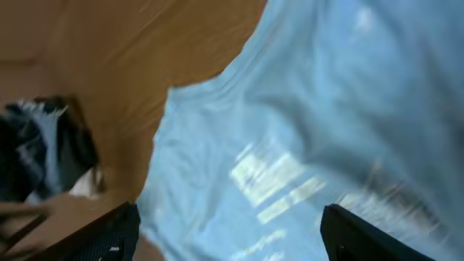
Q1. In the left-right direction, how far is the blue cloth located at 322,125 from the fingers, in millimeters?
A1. Right 77 mm.

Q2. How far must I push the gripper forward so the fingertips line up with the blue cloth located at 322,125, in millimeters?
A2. Around 109 mm.

